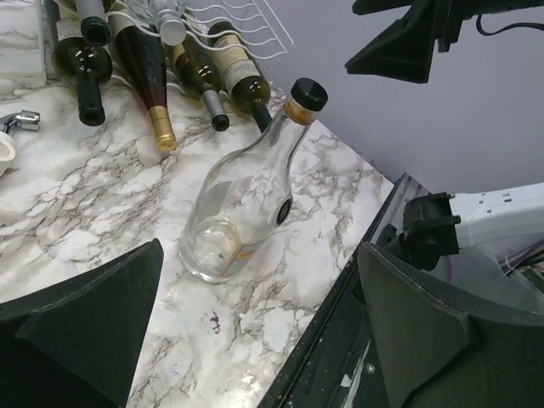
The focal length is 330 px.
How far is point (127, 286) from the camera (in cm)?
11.4
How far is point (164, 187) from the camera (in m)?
0.46
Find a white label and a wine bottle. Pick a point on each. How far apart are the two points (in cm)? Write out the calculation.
White label: at (244, 68), depth ≈ 59.4 cm
Wine bottle: at (195, 68), depth ≈ 54.9 cm
Difference in the image plane ≈ 7.8 cm
Depth difference = 59.4 - 54.9 = 4.5 cm
Straight-line distance = √(difference in the image plane² + depth difference²) = √(7.8² + 4.5²) = 9.0 cm
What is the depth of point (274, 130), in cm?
27.5
